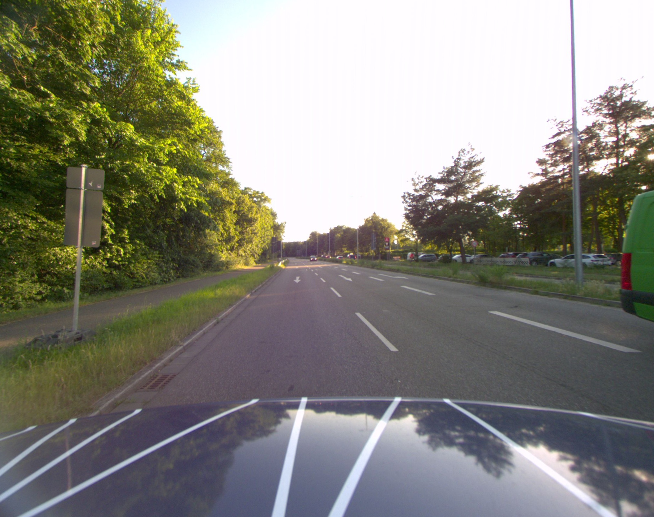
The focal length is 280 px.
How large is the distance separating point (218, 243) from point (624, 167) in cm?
4320

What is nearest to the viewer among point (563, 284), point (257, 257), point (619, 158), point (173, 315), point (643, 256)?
point (643, 256)

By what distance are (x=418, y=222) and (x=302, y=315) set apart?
34244 millimetres

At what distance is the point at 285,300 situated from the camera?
10601 mm

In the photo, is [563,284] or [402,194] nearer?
[563,284]

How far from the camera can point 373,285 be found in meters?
14.8

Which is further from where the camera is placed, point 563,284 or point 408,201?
point 408,201

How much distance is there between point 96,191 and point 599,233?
325 inches

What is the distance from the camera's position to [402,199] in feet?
126

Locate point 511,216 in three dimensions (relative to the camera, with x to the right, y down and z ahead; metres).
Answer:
(30.46, -7.02, 48.98)

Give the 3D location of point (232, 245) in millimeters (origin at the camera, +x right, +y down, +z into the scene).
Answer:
(-11628, -1522, 32740)

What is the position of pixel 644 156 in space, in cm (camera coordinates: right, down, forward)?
(3149, -1013, 3047)

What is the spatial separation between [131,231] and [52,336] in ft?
22.9

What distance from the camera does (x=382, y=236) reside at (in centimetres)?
7719

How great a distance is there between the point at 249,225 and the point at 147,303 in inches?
1027

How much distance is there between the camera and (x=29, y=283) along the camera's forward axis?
7.48m

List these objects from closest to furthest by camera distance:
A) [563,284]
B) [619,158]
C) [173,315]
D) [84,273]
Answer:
[173,315] < [84,273] < [563,284] < [619,158]

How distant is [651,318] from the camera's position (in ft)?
15.7

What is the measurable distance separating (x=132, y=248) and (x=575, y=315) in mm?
15204

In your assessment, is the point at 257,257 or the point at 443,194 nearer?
the point at 443,194

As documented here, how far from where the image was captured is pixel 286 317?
7609 mm

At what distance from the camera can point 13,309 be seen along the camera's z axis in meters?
6.83

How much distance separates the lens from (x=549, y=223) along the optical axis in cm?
4257
